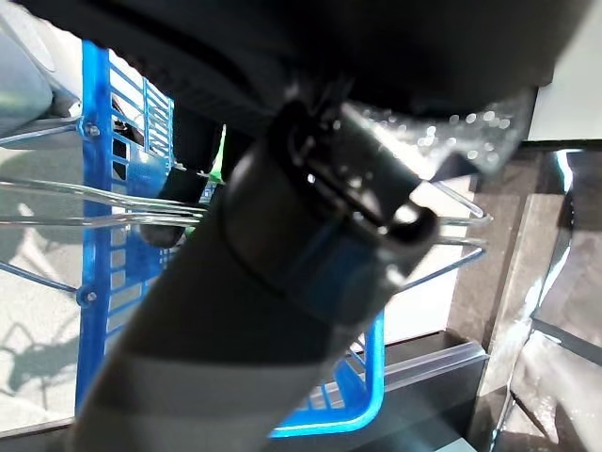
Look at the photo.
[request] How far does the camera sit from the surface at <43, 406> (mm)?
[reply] approximately 491 millimeters
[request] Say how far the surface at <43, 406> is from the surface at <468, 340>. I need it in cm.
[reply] approximately 101.8 centimeters
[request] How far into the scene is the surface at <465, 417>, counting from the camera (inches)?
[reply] approximately 32.7 inches
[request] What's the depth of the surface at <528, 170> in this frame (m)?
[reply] approximately 0.700 meters
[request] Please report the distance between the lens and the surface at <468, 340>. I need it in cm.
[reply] approximately 83.7 centimeters
